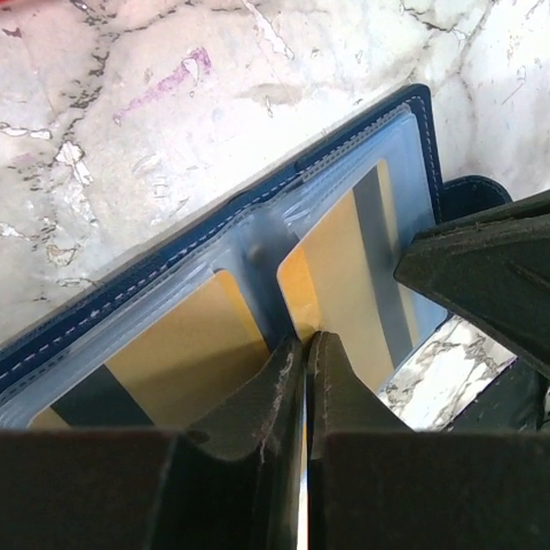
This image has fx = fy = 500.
Estimate the distance between the camera and the gold credit card at (x=197, y=354). Use centimetres. Roughly is fine.
approx. 12 cm

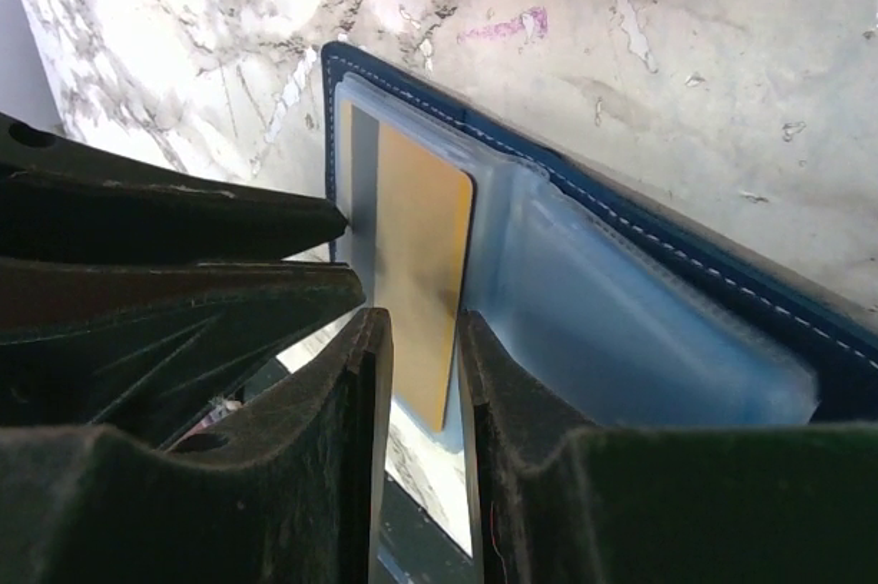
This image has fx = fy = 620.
Estimate the distance between the camera and the gold credit card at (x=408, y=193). Use centimetres. Roughly is fine.
approx. 16 cm

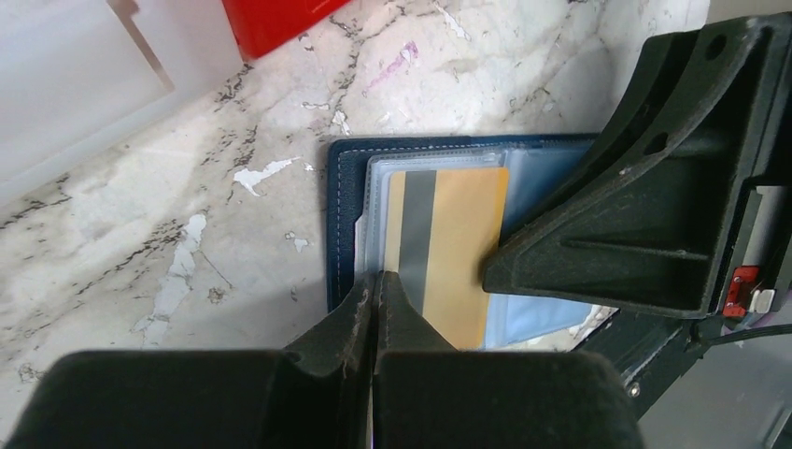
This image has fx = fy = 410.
Estimate the distance between the camera and the glossy red plastic bin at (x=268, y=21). Use centimetres. Roughly is fine.
approx. 8 cm

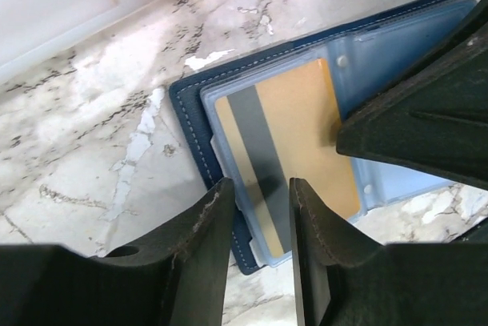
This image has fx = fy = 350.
Estimate the distance between the camera and the gold credit card. Use centimetres. Roughly is fine.
approx. 15 cm

